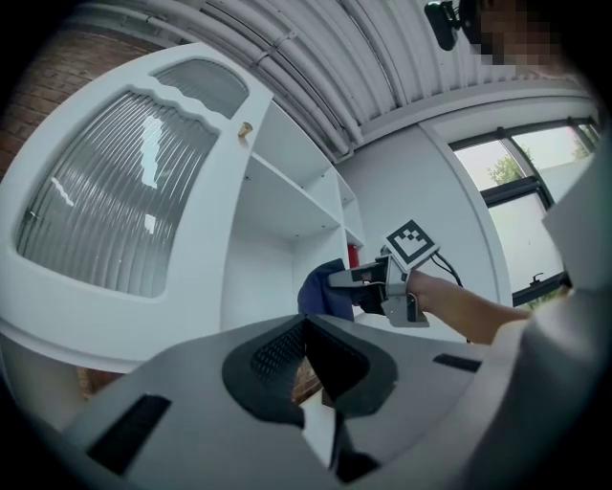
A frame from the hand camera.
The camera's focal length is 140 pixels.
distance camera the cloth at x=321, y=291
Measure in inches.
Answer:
10.4 inches
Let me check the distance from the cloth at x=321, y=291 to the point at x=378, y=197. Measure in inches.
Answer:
42.8 inches
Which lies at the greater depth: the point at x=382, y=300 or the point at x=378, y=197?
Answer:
the point at x=378, y=197
